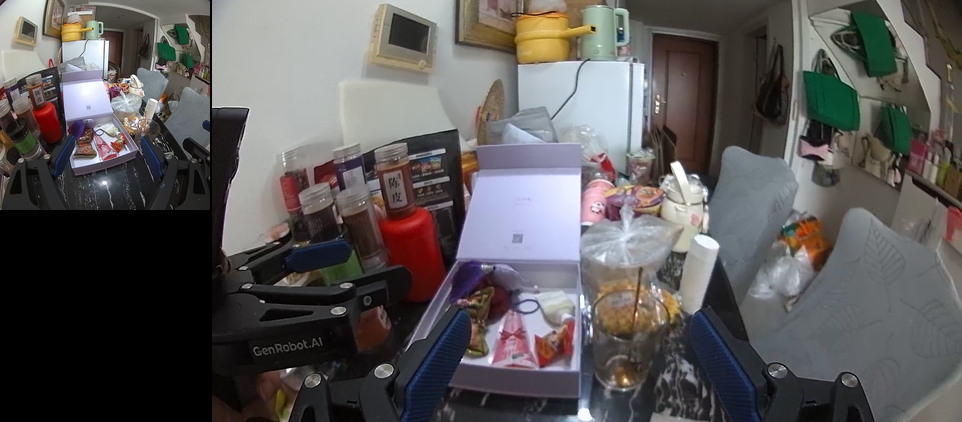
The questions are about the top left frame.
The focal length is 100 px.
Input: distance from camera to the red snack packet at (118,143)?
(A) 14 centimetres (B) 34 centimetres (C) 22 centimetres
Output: B
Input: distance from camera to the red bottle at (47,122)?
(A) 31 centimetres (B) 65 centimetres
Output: A
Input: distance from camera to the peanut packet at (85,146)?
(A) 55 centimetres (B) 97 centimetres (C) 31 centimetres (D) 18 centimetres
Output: C
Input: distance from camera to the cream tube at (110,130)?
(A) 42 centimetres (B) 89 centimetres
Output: A
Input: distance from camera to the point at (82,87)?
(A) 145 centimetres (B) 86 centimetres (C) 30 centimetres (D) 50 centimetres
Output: D
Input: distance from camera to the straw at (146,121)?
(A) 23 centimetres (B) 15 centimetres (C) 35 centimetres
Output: C
